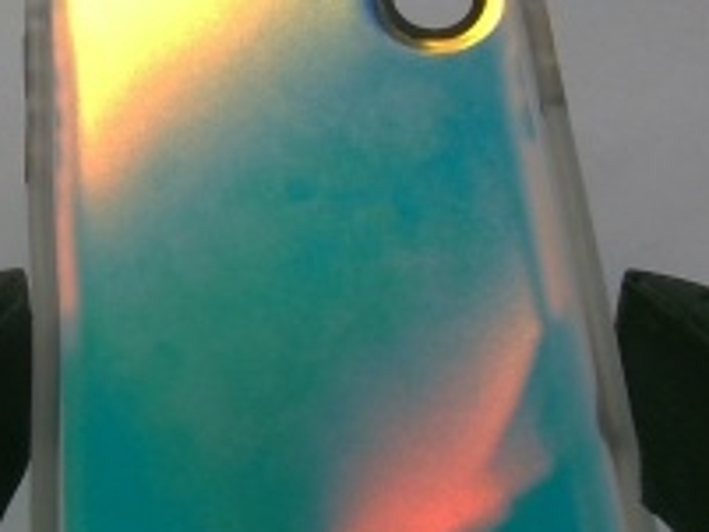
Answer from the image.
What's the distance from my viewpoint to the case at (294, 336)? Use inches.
The depth is 3.5 in.
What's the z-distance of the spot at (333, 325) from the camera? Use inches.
Somewhere near 3.5 in.
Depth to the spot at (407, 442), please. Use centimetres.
Maybe 8.6 cm.
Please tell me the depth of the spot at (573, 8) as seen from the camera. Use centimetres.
Roughly 25.4 cm.
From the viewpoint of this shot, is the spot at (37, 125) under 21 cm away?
Yes.
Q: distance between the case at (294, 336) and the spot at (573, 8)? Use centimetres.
Estimated: 20.4 cm.
